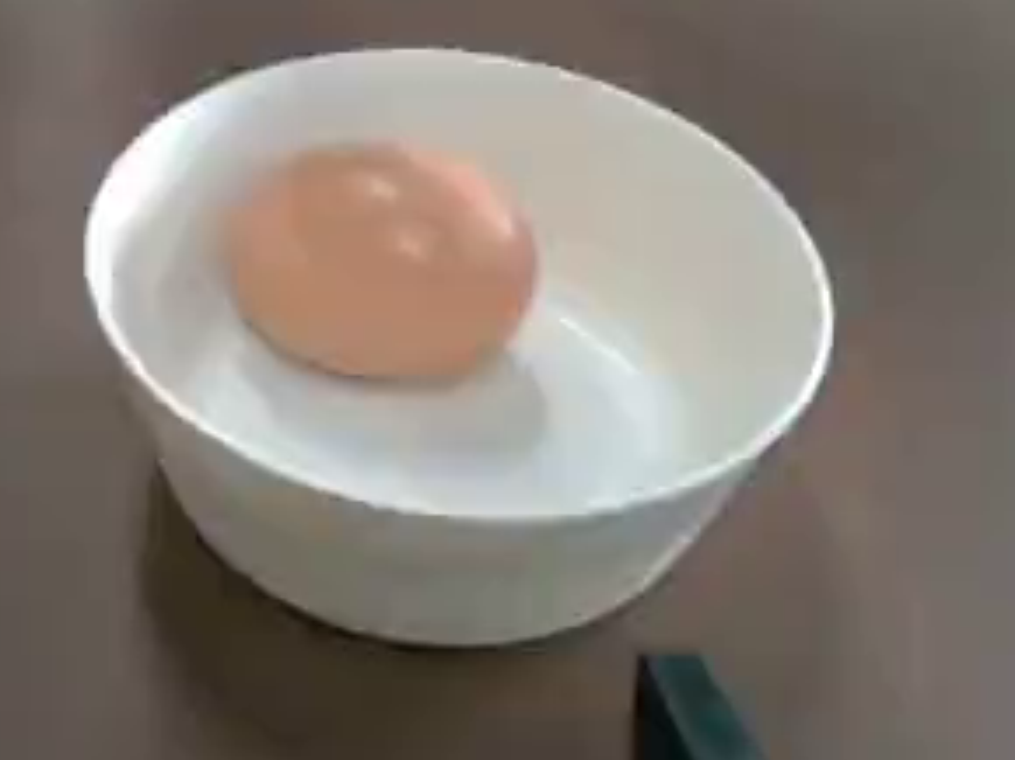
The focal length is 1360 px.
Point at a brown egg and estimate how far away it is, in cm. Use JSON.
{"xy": [383, 260], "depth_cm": 23.8}
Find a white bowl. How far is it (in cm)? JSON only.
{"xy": [645, 372], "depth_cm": 25.6}
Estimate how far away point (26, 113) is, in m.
0.33
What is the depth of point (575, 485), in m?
0.24
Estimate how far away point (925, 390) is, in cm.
26.8
